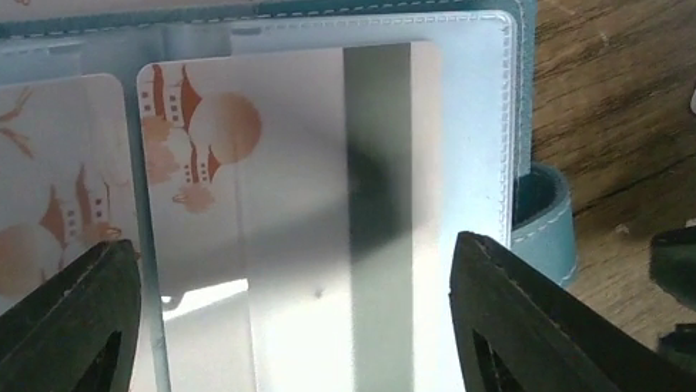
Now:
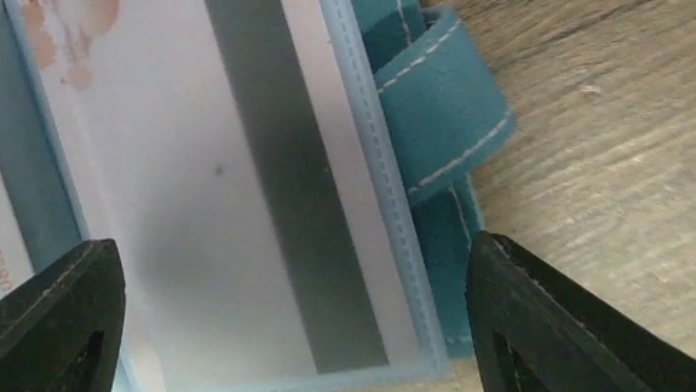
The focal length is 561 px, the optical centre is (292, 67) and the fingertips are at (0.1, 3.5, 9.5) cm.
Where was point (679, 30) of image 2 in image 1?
[672, 193]
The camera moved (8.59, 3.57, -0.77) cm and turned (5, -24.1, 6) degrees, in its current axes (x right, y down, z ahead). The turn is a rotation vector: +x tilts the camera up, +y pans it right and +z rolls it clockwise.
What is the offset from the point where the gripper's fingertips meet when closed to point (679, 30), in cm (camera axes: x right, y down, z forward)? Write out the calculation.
In image 1: (672, 193)
Lens distortion: small
Without the rotation = (672, 193) rotated by (-5, 24.1, -6) degrees = (1249, 254)
Disparity in x = 1249 - 679 = 570 px
Pixels from centre = 1249 - 292 = 957 px
Depth = (focal length · move right - pixels from centre · move ahead) / disparity = (561 · 8.59 - 957 · (-0.77)) / 570 = (4818.99 - (-736.89)) / 570 = 5555.88 / 570 = 9.7 cm
Right of the camera = (x - centre x) · depth / focal length = (679 - 292) · 9.7 / 561 = 6.7 cm
Down from the camera = (y - centre y) · depth / focal length = (30 - 67) · 9.7 / 561 = -0.6 cm
Offset = (right, down, depth) - fingertips = (6.7, -0.6, 9.7) - (0.1, 3.5, 9.5) = (6.6, -4.1, 0.2) cm
Would the fingertips close on that exact spot? no
